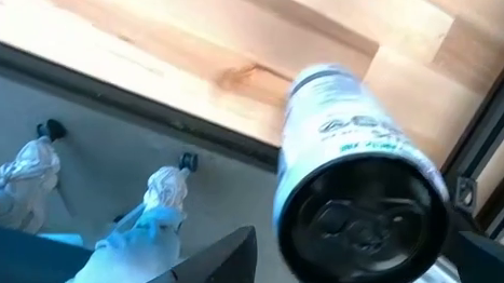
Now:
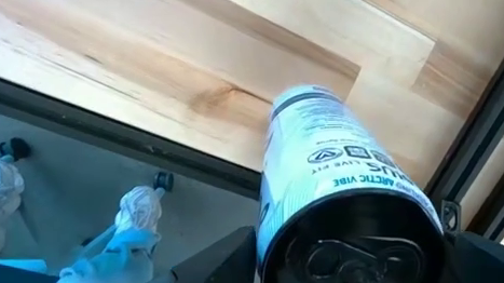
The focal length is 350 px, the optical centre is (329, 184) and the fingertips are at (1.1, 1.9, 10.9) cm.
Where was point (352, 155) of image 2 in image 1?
[359, 123]
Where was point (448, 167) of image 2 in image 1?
[466, 144]
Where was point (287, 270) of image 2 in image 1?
[300, 229]
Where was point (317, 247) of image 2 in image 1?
[327, 208]
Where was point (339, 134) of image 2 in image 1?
[349, 106]
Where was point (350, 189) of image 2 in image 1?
[354, 154]
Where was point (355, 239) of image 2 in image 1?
[362, 200]
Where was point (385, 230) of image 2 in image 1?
[389, 192]
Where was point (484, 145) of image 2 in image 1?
[501, 122]
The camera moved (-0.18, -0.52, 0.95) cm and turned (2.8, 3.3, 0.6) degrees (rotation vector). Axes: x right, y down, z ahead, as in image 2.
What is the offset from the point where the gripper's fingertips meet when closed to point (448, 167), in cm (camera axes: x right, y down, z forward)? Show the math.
In image 1: (466, 144)
Lens distortion: small
Without the rotation = (466, 144) rotated by (-2.8, -3.3, -0.6) degrees = (442, 161)
Shift in x = 442 − 448 = -6 px, too small to triangulate
Estimated depth ≈ 26.8 cm
Right of the camera = (x − centre x) × depth / focal length = (448 − 329) × 26.8 / 350 = 9.1 cm
Down from the camera = (y − centre y) × depth / focal length = (167 − 184) × 26.8 / 350 = -1.3 cm
From the fingertips = (right, down, depth) − fingertips = (9.1, -1.3, 26.8) − (1.1, 1.9, 10.9) = (8.0, -3.2, 15.9) cm
Between the fingers? no
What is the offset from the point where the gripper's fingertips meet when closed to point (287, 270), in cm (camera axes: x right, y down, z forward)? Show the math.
In image 1: (300, 229)
Lens distortion: small
Without the rotation = (300, 229) rotated by (-2.8, -3.3, -0.6) degrees = (280, 247)
Shift in y = 247 − 270 = -23 px
Pixels from centre = 247 − 184 = 63 px
Depth = (focal length × move down − pixels from centre × move ahead) / shift = (350 × (-0.52) − 63 × 0.95) / (-23) = (-182 − 59.85) / (-23) = -241.85 / (-23) = 10.5 cm
Right of the camera = (x − centre x) × depth / focal length = (287 − 329) × 10.5 / 350 = -1.3 cm
Down from the camera = (y − centre y) × depth / focal length = (270 − 184) × 10.5 / 350 = 2.6 cm
From the fingertips = (right, down, depth) − fingertips = (-1.3, 2.6, 10.5) − (1.1, 1.9, 10.9) = (-2.4, 0.7, -0.4) cm
Between the fingers? maybe
